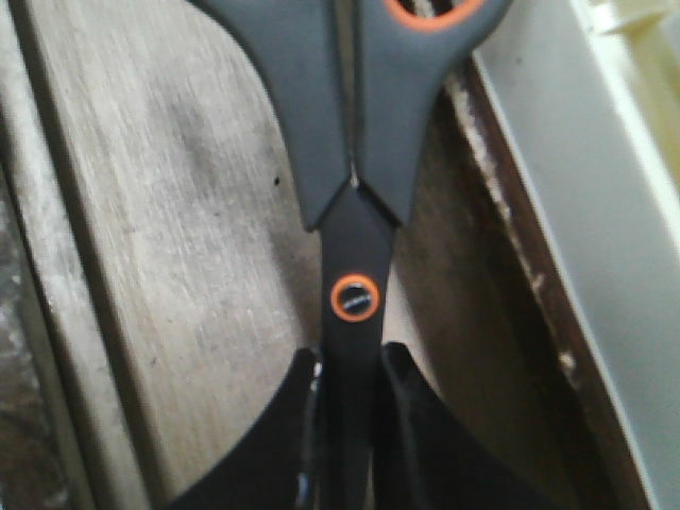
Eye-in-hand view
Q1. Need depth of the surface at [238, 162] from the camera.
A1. 17.6 centimetres

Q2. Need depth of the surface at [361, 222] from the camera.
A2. 10.9 centimetres

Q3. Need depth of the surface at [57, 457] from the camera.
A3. 8.7 centimetres

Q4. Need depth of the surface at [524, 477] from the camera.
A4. 19.6 centimetres

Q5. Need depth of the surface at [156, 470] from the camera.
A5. 14.6 centimetres

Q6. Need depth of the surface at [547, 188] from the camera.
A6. 11.5 centimetres

